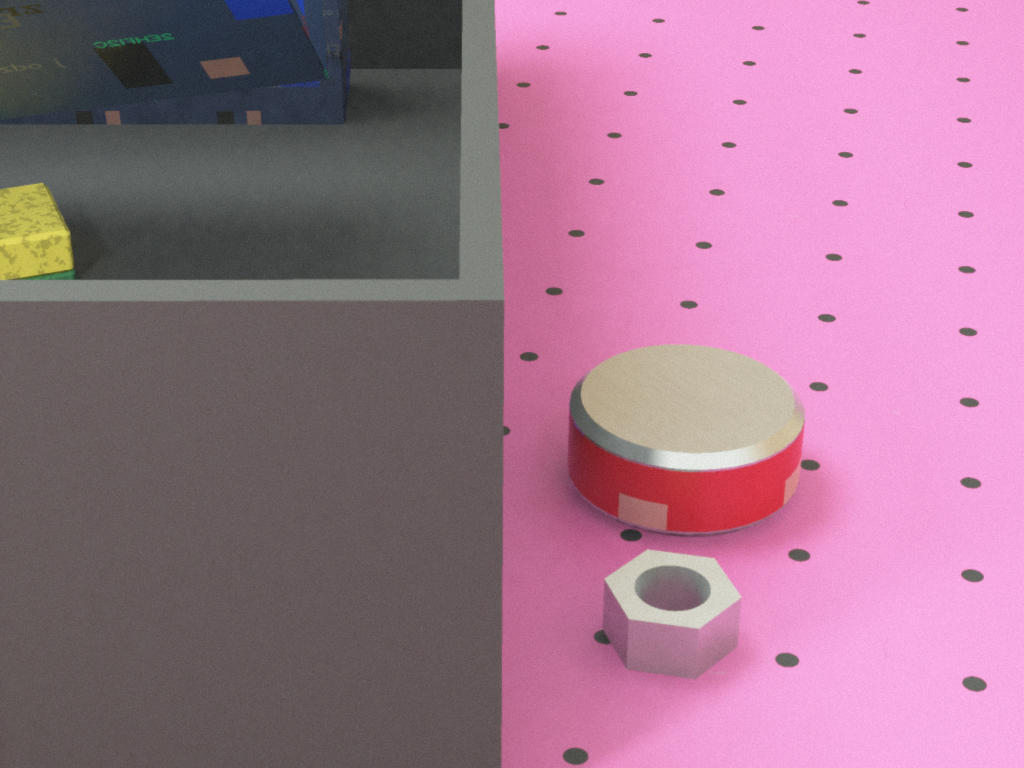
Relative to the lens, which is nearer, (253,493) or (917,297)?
(253,493)

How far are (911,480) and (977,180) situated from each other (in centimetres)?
28.2

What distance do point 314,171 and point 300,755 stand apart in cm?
45.2

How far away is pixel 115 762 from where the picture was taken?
53.4 centimetres

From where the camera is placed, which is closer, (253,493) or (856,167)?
(253,493)

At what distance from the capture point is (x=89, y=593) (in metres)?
0.504

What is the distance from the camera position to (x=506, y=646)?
0.618 meters

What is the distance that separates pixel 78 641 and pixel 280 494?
74 millimetres

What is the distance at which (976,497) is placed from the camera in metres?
0.696

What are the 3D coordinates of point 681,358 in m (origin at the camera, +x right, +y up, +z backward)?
(0.063, 0.010, -0.712)

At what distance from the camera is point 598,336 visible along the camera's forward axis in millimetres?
798

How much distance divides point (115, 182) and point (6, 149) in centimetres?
7.3

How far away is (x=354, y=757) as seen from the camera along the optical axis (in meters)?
0.535

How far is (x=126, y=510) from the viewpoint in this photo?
0.491 metres

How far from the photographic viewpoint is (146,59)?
2.576ft

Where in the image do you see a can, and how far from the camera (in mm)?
[685, 440], 662 mm

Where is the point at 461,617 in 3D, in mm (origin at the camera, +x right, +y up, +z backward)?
(-14, -63, -511)

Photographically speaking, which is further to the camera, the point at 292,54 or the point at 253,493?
the point at 292,54
